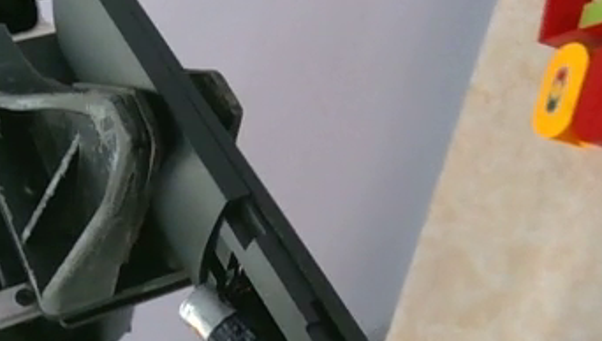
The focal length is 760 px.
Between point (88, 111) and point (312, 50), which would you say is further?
point (312, 50)

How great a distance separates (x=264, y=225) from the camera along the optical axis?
0.15 m

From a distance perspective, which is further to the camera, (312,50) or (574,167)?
(312,50)

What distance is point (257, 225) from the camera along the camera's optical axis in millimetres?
146

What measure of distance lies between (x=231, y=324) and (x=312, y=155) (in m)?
0.57

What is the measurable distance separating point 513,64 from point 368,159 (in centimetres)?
15.8

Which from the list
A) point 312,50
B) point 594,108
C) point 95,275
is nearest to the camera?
point 95,275

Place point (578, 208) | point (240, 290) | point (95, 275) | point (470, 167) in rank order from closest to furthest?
point (240, 290) < point (95, 275) < point (578, 208) < point (470, 167)

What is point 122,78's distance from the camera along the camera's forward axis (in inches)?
6.97

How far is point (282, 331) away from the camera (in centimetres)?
13.8

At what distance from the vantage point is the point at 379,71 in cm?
72.8

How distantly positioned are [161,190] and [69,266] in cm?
3.8

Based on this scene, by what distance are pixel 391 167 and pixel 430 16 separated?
14.0 centimetres

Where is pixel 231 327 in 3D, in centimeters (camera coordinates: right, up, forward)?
(-1.4, -3.2, 15.0)

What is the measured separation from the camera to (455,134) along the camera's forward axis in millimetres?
694

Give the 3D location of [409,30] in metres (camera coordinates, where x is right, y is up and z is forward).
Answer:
(0.094, 0.124, 0.731)

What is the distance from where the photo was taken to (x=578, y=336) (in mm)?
508

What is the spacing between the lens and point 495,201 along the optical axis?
620mm

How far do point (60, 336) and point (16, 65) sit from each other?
12.7cm

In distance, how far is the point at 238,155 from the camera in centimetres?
15.5

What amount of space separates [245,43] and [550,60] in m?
0.24

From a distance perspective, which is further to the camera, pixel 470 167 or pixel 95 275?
pixel 470 167

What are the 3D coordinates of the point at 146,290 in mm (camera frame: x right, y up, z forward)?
(-47, -36, 224)
